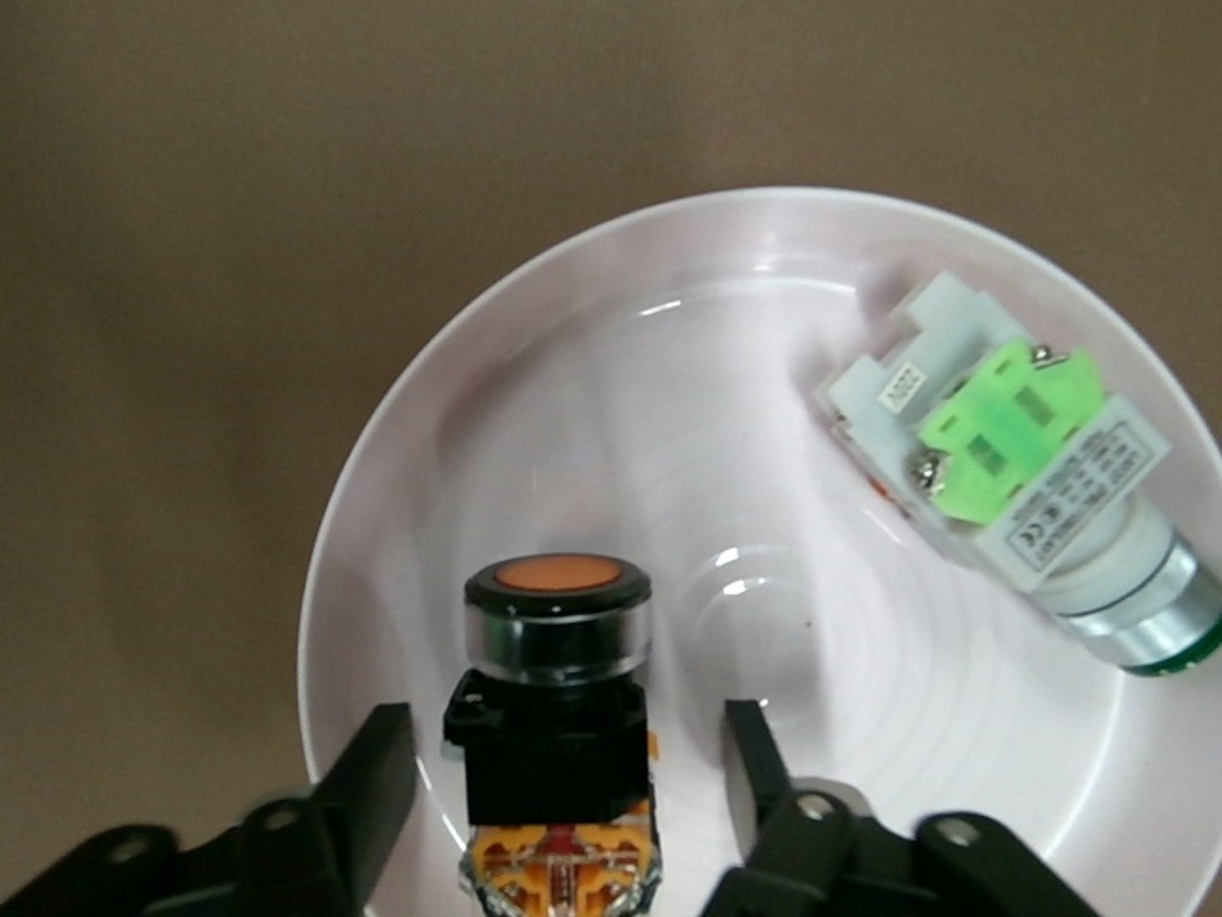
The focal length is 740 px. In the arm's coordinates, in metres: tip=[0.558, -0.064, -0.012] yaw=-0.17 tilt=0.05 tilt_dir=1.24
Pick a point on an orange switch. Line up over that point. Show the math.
Orange switch: pixel (556, 734)
Going straight down, the gripper lands at: (566, 730)
Offset right in the image: about -0.001 m
Offset up in the image: about 0.015 m
Image right, in the arm's axes = (cos(yaw), sin(yaw)) = (cos(-0.17), sin(-0.17)) = (0.986, -0.169)
Image up, in the arm's axes = (-sin(yaw), cos(yaw)) = (0.169, 0.986)
Move = offset right * image right + offset up * image up = -0.001 * (0.986, -0.169) + 0.015 * (0.169, 0.986) = (0.002, 0.015) m
New position = tip + move = (0.558, -0.064) + (0.002, 0.015) = (0.560, -0.049) m
Distance to move = sqrt(0.002^2 + 0.015^2) = 0.015 m
Already lined up (within 0.02 m)? 0.015 < 0.02, so yes
